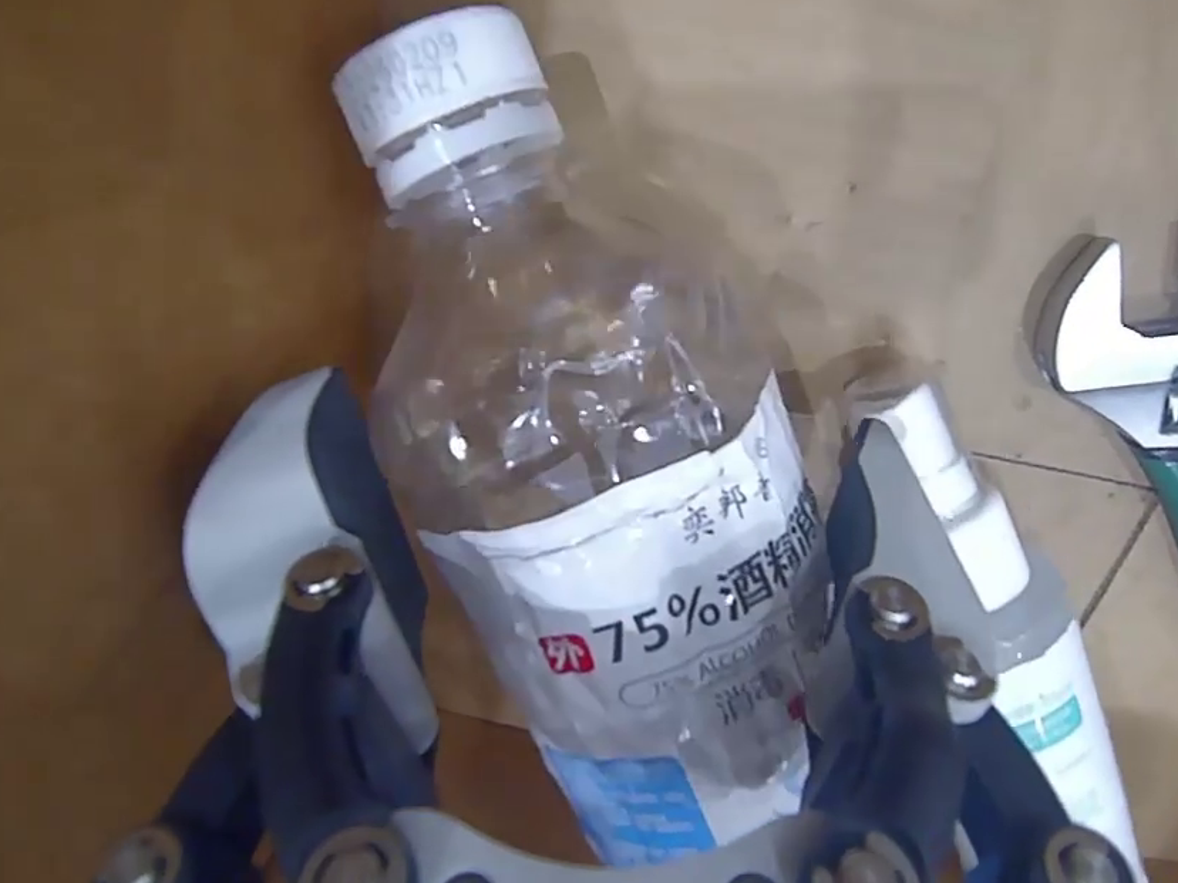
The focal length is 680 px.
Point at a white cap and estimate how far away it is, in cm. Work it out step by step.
Pixel: (454, 61)
Edge pixels: (415, 23), (466, 155)
Size in the image = sqrt((466 - 415)^2 + (155 - 23)^2) = 142 px
True size: about 2.0 cm
Depth = focal length * true size / size in the image = 680 * 2.0 / 142 = 9.6 cm
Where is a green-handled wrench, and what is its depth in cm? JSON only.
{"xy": [1175, 386], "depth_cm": 12.9}
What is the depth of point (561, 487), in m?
0.10
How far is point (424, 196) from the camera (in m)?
0.10
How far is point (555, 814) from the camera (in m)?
0.18
